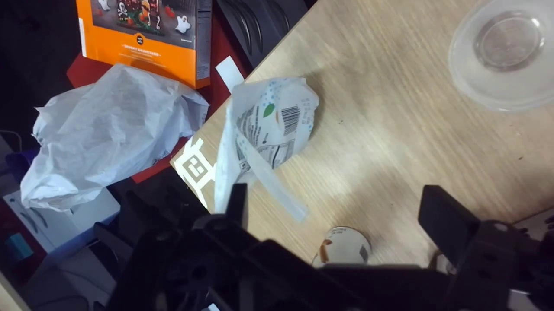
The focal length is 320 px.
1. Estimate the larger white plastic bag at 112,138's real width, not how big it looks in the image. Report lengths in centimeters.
approximately 23.3cm
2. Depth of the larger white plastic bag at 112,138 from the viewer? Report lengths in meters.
approximately 0.617m
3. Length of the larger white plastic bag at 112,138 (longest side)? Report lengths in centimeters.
approximately 35.7cm
